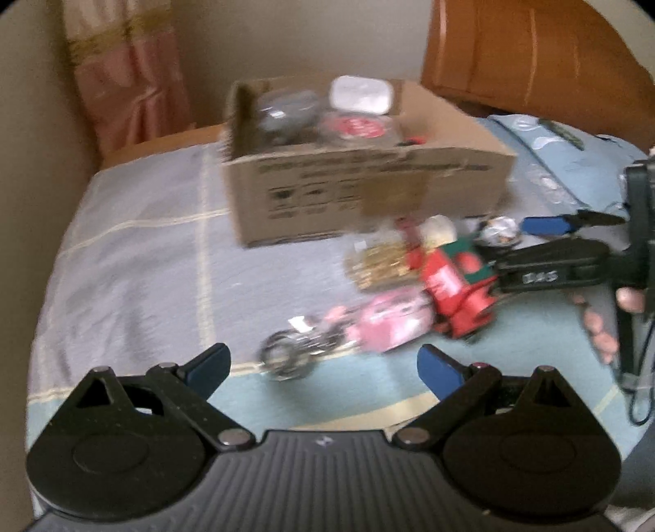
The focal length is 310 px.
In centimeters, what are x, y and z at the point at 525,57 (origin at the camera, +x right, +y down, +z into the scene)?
(63.8, -68.8, 61.9)

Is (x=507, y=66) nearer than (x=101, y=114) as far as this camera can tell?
No

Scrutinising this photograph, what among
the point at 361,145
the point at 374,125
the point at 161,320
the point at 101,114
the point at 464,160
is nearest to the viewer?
the point at 161,320

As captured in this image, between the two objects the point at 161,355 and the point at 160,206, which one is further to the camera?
the point at 160,206

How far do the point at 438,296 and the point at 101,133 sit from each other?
2.471 ft

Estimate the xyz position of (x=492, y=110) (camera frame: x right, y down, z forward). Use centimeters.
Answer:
(52.8, -51.7, 75.1)

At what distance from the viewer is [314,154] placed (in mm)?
186

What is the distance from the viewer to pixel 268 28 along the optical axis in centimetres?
65.5

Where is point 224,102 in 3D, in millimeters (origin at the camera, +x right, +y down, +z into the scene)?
(-309, -537, 806)

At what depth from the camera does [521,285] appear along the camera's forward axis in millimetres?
172

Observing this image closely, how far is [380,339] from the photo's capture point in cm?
17.7

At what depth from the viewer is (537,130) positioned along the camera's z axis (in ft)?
2.049

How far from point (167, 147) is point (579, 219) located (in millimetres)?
487

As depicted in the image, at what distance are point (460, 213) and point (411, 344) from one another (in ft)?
0.481

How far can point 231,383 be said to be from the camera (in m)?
0.167

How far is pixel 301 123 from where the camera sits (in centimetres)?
28.9

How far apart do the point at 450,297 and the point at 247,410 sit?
0.135m

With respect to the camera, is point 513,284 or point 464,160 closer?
point 513,284

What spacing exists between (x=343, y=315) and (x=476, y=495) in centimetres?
16.4

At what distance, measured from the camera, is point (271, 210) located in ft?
0.700

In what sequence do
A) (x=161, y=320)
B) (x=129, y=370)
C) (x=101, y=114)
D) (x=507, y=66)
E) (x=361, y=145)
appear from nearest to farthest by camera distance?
(x=129, y=370) < (x=161, y=320) < (x=361, y=145) < (x=101, y=114) < (x=507, y=66)

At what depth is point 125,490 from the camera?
0.037 meters

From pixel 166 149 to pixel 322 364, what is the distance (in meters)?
0.344
